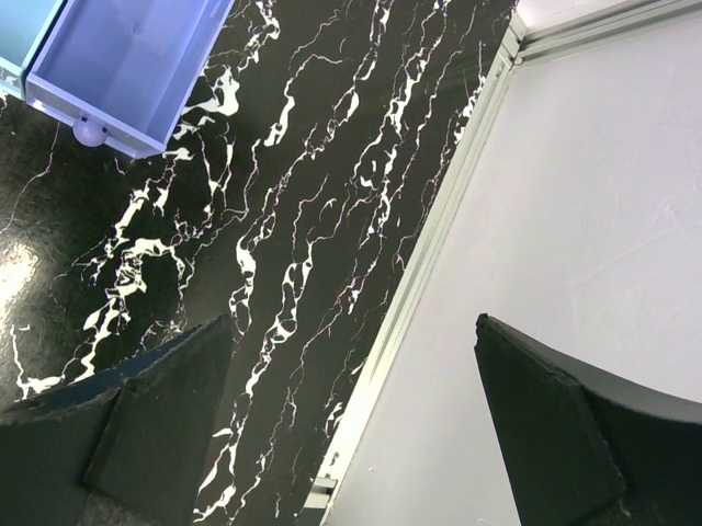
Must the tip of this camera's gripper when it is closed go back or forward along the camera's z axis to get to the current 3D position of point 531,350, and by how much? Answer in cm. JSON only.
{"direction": "back", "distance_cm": 4.3}

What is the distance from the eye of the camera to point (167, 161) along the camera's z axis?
33.8 cm

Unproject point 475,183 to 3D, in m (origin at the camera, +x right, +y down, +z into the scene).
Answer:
(0.166, -0.116, 0.592)

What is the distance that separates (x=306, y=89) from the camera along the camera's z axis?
0.399 m

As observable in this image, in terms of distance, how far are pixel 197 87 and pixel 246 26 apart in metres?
0.070

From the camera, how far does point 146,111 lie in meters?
0.321

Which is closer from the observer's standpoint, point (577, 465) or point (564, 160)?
point (577, 465)

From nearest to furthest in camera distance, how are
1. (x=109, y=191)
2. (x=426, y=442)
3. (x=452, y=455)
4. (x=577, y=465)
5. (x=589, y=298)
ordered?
(x=577, y=465)
(x=109, y=191)
(x=589, y=298)
(x=452, y=455)
(x=426, y=442)

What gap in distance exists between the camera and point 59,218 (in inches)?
11.87

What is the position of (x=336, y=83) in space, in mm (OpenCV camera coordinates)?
(-19, -179, 417)

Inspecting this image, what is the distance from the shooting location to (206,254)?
365mm

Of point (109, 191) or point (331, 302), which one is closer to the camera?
point (109, 191)

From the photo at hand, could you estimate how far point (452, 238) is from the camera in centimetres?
58.2

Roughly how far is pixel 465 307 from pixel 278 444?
0.870 ft

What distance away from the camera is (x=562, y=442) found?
87 mm

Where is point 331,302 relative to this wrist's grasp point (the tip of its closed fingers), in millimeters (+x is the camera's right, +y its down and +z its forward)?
(-22, 17, 295)

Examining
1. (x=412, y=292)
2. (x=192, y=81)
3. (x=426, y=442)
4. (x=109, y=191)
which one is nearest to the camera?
(x=192, y=81)

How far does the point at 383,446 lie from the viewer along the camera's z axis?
52.5cm

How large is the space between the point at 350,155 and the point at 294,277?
13.7 centimetres

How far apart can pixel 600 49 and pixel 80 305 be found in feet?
2.061

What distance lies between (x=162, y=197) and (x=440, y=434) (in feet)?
1.220

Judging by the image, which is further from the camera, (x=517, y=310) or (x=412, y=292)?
(x=412, y=292)

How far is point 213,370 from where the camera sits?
130 millimetres

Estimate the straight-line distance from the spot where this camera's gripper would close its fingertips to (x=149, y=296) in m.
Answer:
0.252

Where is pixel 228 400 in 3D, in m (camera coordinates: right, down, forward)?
(-0.116, 0.122, 0.392)

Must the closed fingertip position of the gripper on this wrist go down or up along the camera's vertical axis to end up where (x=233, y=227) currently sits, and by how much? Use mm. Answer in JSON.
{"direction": "up", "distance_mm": 55}

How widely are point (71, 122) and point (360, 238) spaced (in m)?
0.267
